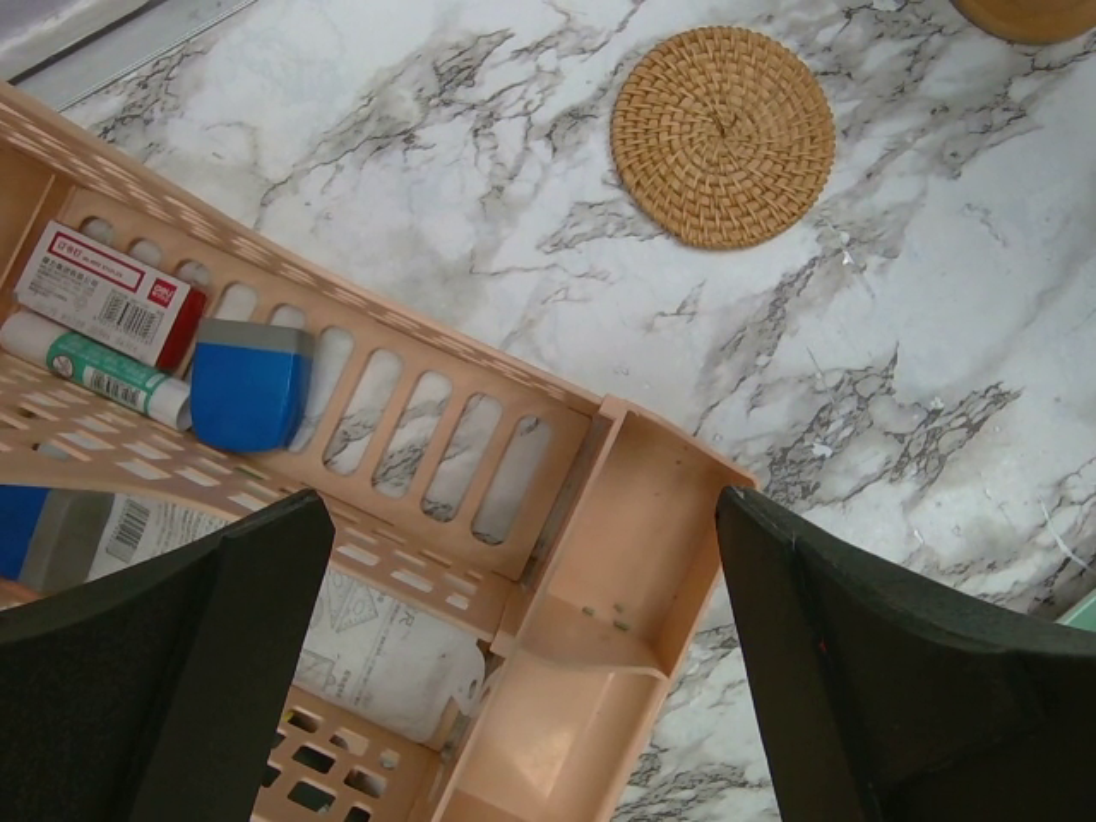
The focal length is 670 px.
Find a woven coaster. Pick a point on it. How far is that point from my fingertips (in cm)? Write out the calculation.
Where the fingertips would meet: at (521, 503), depth ≈ 14.9 cm
Woven coaster: at (721, 115), depth ≈ 29.5 cm
Ahead = object depth − fingertip depth = 29.5 − 14.9 = 14.6 cm
Right of the fingertips ≈ 8.1 cm
Down from the fingertips ≈ -15.3 cm
Straight-line distance = √(ahead² + right² + down²) = √(14.6² + 8.1² + (-15.3)²) = 22.6 cm
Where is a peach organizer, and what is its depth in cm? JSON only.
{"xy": [579, 603], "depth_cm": 29.1}
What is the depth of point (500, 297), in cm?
29.7
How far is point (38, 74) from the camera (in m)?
0.31
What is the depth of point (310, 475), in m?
0.29
